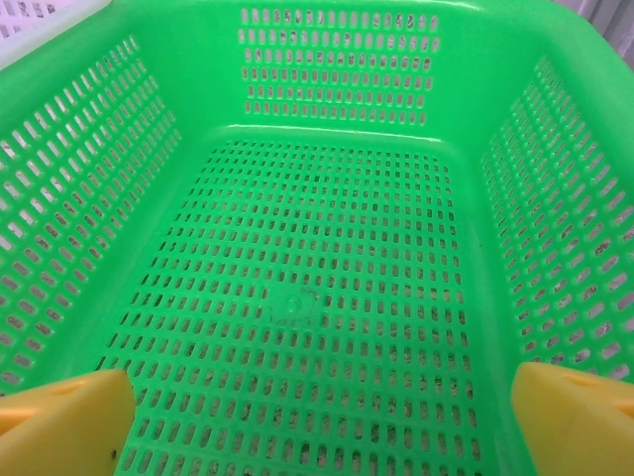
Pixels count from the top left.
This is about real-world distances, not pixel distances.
The distance of pixel (531, 436) from pixel (52, 215) is about 197 millimeters.
The distance of pixel (492, 164) from pixel (264, 275) is about 156 millimeters.
The distance of pixel (570, 107) from pixel (86, 96) is about 235 millimeters.
